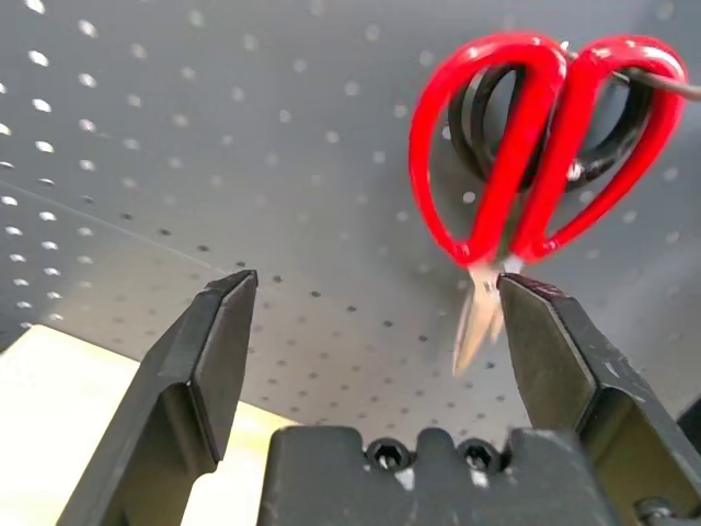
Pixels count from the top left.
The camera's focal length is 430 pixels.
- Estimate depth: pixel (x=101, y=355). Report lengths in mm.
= 321
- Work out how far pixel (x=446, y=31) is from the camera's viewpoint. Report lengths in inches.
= 6.7
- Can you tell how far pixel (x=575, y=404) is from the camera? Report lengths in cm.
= 8.6
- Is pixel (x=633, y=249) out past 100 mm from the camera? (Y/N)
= Y
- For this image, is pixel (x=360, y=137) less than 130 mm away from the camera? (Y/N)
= N
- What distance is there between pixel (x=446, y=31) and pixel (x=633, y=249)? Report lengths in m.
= 0.138
